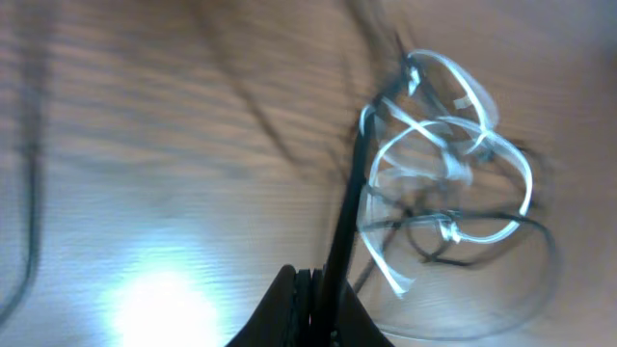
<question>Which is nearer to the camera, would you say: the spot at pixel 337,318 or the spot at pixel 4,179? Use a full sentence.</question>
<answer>From the camera's viewpoint, the closer of the spot at pixel 337,318 and the spot at pixel 4,179 is the spot at pixel 337,318.</answer>
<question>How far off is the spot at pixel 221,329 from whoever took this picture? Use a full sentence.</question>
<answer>The spot at pixel 221,329 lies at roughly 9.5 inches from the camera.</answer>
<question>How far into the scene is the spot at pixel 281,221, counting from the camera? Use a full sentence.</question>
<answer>Looking through the camera, the spot at pixel 281,221 is about 9.8 inches away.</answer>
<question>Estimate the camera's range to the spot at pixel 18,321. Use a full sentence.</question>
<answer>The depth at the spot at pixel 18,321 is 7.1 inches.</answer>
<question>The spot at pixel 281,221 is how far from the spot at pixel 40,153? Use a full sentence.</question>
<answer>A straight line from the spot at pixel 40,153 to the spot at pixel 281,221 would be 6.1 inches long.</answer>
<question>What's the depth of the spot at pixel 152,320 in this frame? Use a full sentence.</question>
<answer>The picture puts the spot at pixel 152,320 at a depth of 8.5 inches.</answer>
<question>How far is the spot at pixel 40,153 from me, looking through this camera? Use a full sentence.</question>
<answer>The depth at the spot at pixel 40,153 is 6.7 inches.</answer>
